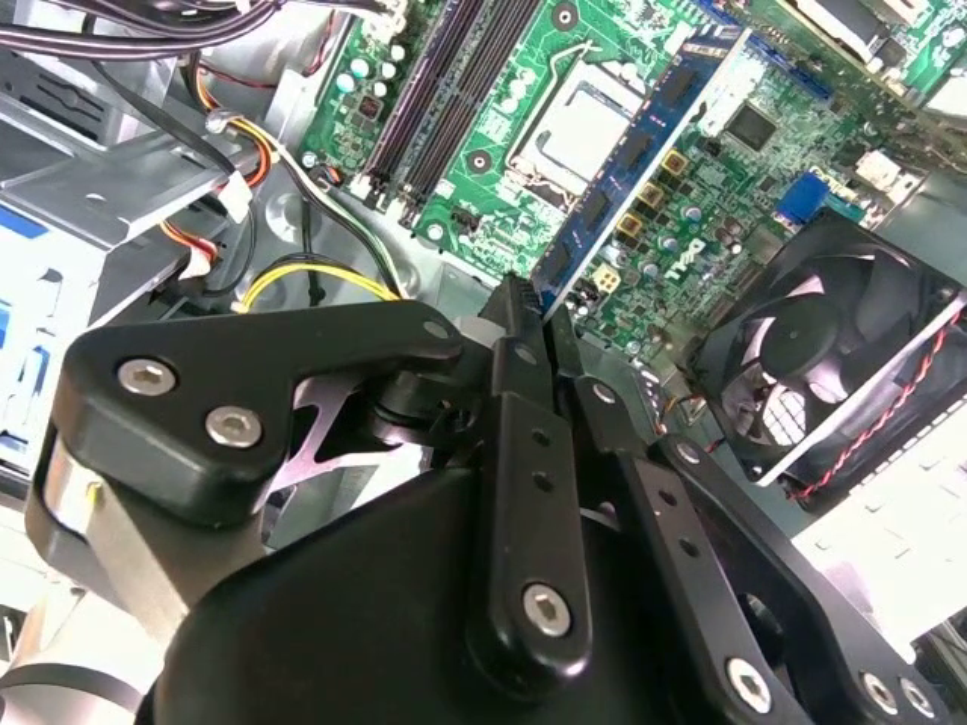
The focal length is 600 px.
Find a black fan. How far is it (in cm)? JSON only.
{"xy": [840, 301], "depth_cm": 22.9}
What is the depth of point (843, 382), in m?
0.209
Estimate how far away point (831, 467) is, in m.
0.206
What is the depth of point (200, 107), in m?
0.273
